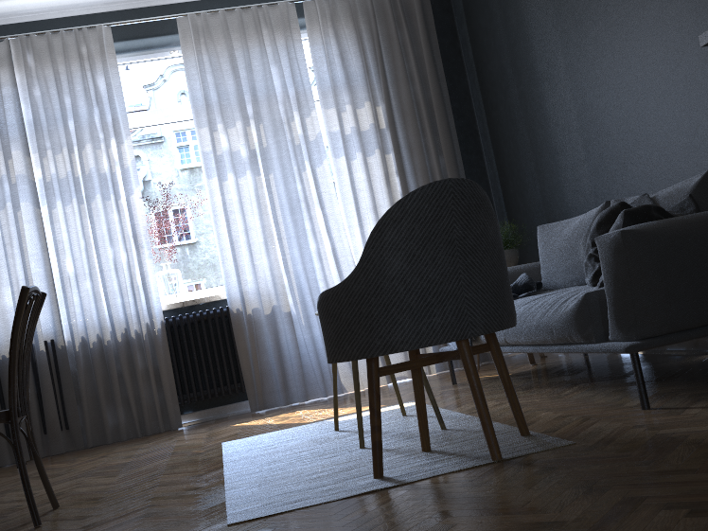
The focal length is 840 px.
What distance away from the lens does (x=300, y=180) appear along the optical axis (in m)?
5.82

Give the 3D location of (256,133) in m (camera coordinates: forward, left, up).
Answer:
(5.79, 0.67, 0.91)

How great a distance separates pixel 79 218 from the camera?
220 inches

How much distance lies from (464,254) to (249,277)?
3.49 meters

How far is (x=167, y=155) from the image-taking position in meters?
6.11

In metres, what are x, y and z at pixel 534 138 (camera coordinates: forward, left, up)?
(5.35, -1.15, 0.81)

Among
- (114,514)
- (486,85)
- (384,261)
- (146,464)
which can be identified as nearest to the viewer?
(384,261)

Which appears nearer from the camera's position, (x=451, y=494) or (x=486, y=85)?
(x=451, y=494)

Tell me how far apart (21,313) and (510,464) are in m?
1.72

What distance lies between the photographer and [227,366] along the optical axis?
5815mm

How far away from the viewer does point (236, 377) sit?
567 centimetres

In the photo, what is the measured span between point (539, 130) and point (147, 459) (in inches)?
120

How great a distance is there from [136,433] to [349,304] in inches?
139

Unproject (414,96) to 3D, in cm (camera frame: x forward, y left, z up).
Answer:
(604, -43, 122)

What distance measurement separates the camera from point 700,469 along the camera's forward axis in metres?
1.83

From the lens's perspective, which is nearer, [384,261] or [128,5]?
[384,261]

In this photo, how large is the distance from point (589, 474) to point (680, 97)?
2331 mm

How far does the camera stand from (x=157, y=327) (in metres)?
5.57

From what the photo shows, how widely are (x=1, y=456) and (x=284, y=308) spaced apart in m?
2.03

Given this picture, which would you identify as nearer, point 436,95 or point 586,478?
point 586,478

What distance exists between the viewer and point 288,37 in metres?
5.89

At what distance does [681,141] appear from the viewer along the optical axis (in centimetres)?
380

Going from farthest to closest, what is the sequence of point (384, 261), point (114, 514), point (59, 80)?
point (59, 80) → point (114, 514) → point (384, 261)
